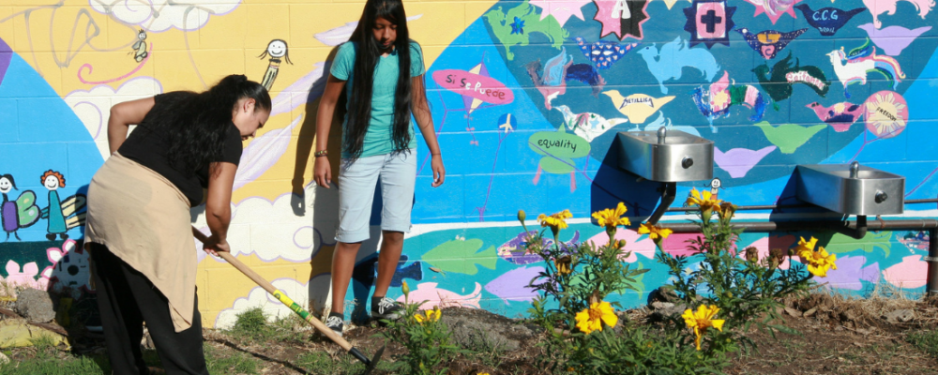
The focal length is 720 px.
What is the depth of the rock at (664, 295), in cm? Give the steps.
Endpoints: (647, 299), (680, 298)
Physical size: about 19.2 cm
Size in pixels = sqrt((680 - 647)^2 + (299 - 298)^2) = 33 px
Depth = focal length * physical size / size in pixels = 720 * 19.2 / 33 = 418.9 cm
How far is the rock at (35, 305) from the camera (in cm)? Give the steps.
Endpoints: (14, 305), (55, 305)
Physical size: about 21.2 cm
Size in pixels = 55 - 14 = 41 px
Depth = focal length * physical size / size in pixels = 720 * 21.2 / 41 = 372.3 cm
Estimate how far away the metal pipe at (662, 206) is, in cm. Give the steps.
Endpoints: (671, 182), (654, 224)
Physical size: about 24.9 cm
Size in pixels = sqrt((671 - 654)^2 + (224 - 182)^2) = 45 px
Depth = focal length * physical size / size in pixels = 720 * 24.9 / 45 = 398.4 cm
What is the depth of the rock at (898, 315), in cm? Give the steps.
Endpoints: (881, 317), (914, 313)
Physical size: about 18.8 cm
Size in pixels = sqrt((914 - 881)^2 + (317 - 313)^2) = 33 px
Depth = focal length * physical size / size in pixels = 720 * 18.8 / 33 = 410.2 cm
